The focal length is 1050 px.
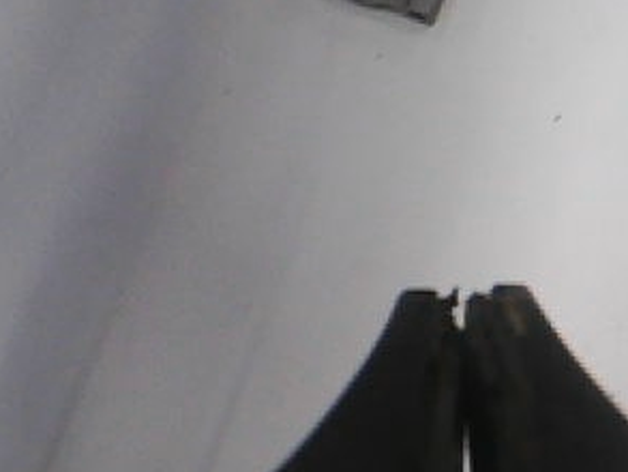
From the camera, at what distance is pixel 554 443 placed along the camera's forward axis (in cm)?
8.1

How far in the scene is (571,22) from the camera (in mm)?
353

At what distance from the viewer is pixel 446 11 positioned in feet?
1.170

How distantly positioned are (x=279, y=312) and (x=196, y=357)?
2.9 centimetres

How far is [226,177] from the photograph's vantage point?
0.352m

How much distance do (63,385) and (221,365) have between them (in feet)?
0.156

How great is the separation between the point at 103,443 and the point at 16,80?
4.69 inches

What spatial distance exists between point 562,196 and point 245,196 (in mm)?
104

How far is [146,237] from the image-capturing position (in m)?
0.350

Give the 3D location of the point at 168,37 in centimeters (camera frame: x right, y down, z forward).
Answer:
(-4.9, -6.7, 36.0)

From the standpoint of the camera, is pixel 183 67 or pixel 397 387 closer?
pixel 397 387

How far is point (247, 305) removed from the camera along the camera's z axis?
1.132ft

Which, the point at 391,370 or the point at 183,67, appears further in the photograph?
the point at 183,67

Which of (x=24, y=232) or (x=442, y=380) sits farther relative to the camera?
(x=24, y=232)

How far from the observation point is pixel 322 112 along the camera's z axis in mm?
354

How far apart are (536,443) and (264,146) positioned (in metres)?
0.277

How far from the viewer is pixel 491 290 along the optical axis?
34.0cm

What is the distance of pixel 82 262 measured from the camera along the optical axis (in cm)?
35.0

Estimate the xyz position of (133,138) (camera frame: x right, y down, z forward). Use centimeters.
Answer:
(-5.8, -3.2, 35.5)

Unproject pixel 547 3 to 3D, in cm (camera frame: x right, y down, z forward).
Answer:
(8.0, -8.0, 35.5)

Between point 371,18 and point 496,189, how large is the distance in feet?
0.240
